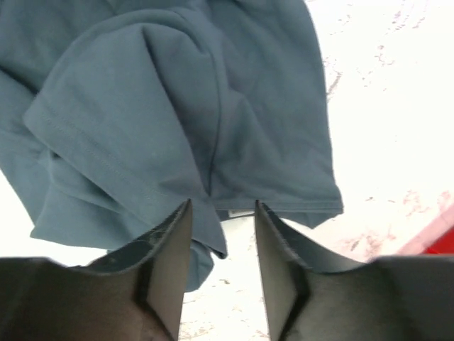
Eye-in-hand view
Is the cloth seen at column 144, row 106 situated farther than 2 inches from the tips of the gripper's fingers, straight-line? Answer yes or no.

Yes.

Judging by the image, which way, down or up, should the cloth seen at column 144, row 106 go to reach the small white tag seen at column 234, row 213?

Down.

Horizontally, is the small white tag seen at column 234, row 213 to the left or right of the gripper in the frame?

Right.

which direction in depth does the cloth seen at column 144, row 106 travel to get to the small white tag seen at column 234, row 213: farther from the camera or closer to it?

Farther.

